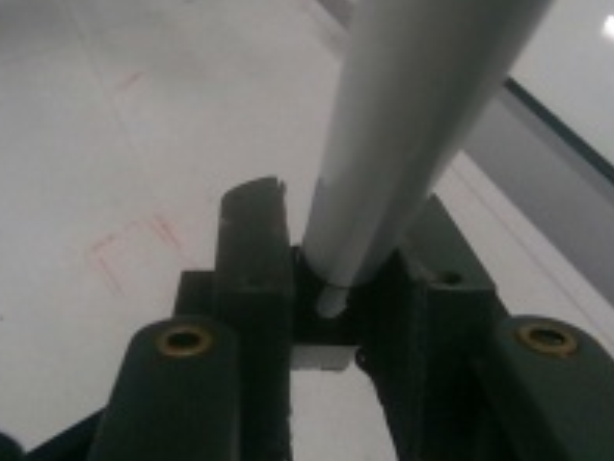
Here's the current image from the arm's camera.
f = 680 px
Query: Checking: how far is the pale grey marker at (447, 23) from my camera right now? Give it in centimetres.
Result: About 4.4 centimetres.
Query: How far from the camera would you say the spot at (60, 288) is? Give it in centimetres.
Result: About 20.4 centimetres.
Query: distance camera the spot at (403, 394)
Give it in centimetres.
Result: About 8.1 centimetres.
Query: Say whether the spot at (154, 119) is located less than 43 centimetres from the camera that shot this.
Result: Yes.
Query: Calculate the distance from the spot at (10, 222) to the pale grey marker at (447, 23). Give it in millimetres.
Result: About 208 millimetres.
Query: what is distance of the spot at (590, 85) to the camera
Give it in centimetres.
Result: About 18.8 centimetres.
